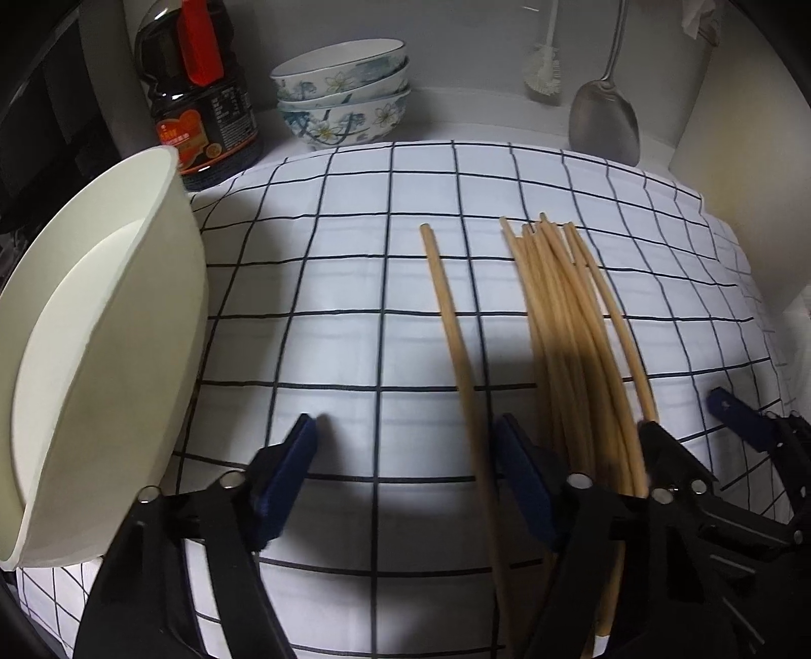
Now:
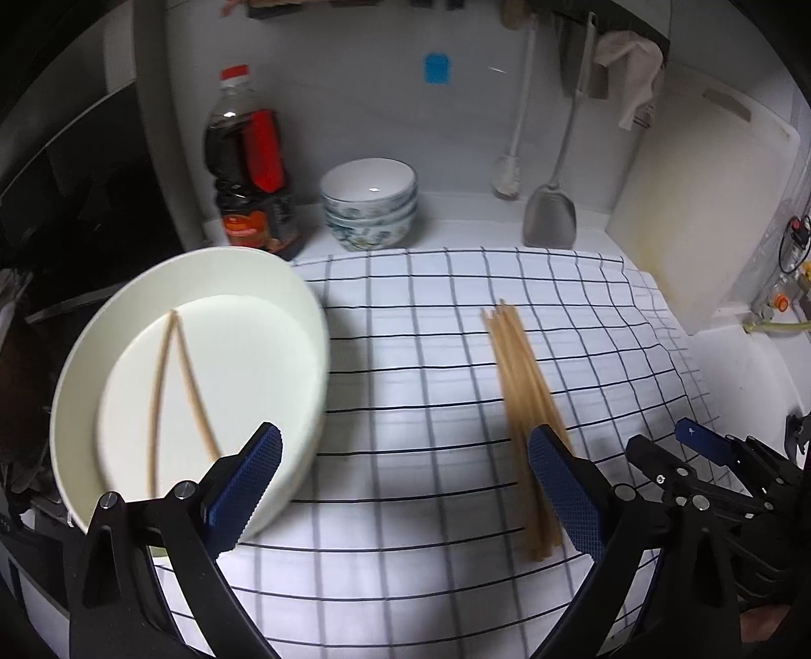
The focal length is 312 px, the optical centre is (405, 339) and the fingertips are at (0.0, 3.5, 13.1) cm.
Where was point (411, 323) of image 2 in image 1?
[383, 238]
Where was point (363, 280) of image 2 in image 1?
[317, 180]
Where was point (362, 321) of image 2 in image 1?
[304, 235]
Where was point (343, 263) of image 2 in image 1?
[298, 163]
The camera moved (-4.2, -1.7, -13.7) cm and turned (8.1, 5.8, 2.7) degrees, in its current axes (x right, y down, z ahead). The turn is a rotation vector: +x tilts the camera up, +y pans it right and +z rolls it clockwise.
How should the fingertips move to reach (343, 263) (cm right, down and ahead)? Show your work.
Same point in image 1: (298, 163)
Lens distortion: too large to triangulate
Depth ≈ 35.7 cm
Right of the camera ≈ -7.3 cm
Down from the camera ≈ -9.0 cm
From the fingertips = (right, down, depth) − fingertips = (-7.3, -9.0, 35.7) − (0.0, 3.5, 13.1) = (-7.3, -12.5, 22.6) cm
Between the fingers? no
